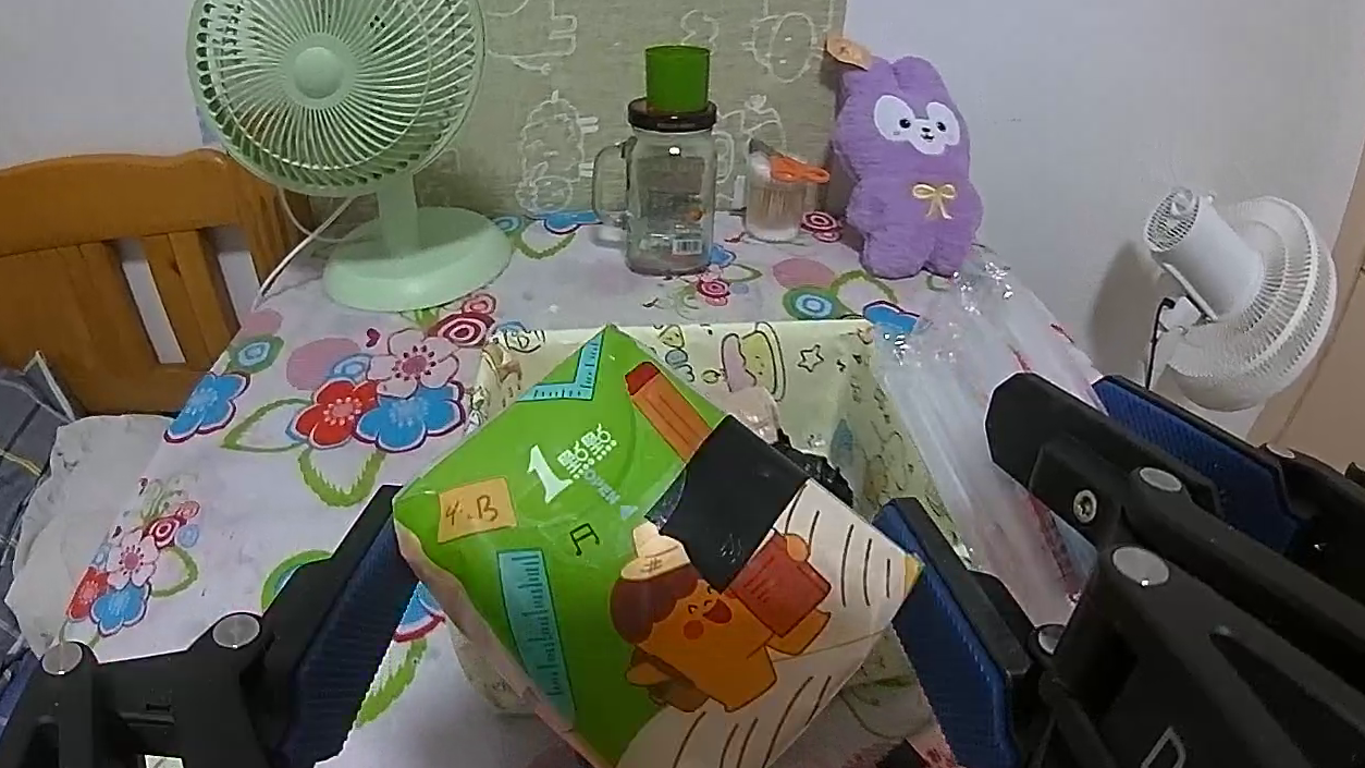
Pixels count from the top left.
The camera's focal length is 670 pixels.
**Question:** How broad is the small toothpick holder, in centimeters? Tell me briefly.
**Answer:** Best guess: 6.6 cm.

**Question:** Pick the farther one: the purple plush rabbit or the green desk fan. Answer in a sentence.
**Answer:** The more distant is the purple plush rabbit.

